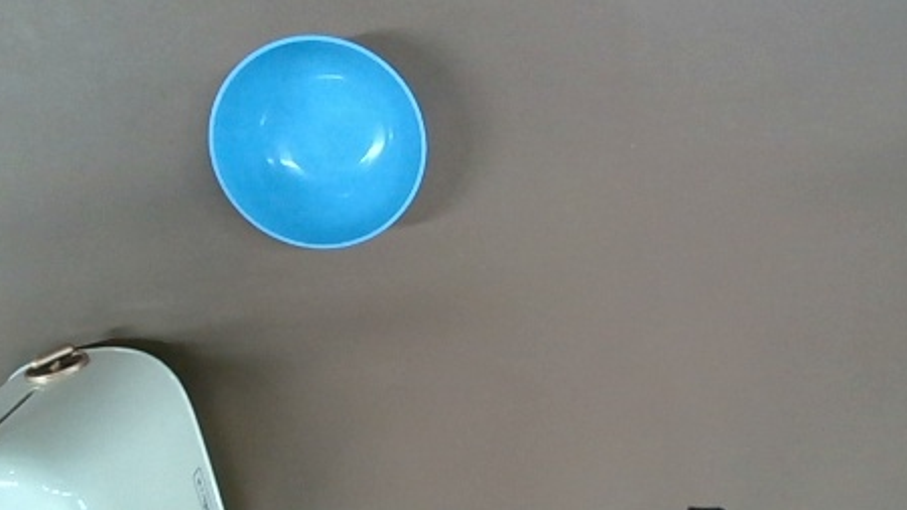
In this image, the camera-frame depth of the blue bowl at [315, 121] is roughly 52.3 cm.
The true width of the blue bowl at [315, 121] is 13.3 cm.
